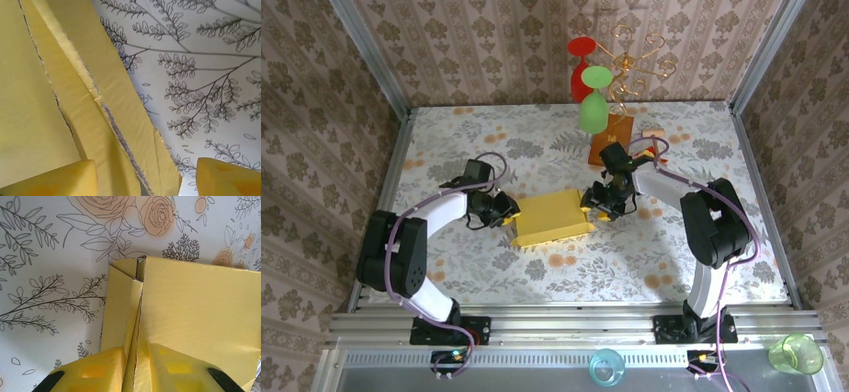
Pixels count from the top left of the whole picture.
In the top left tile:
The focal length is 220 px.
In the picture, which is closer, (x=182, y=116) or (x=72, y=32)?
(x=72, y=32)

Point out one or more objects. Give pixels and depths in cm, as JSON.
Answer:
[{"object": "bare floral table", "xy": [242, 64], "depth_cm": 8.8}]

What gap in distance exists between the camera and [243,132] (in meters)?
0.10

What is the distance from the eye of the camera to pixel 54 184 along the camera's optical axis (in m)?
0.07

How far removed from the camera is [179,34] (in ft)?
0.31

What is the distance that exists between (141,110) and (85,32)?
0.165ft

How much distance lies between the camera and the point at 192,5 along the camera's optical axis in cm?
8.5

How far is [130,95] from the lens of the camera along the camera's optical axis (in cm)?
11.3

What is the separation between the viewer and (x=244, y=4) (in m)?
0.07

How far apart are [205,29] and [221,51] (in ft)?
0.04

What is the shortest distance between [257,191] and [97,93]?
69mm

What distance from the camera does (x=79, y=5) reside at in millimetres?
96

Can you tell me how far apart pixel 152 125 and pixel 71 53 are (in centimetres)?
6.3

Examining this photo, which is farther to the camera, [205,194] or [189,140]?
[189,140]

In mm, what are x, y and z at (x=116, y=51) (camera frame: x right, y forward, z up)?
(-7, 117, 25)

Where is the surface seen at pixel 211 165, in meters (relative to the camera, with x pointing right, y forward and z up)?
(0.030, 0.080, -0.025)

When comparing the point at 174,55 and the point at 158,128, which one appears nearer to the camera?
the point at 174,55

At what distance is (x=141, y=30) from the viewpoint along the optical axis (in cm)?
10.3
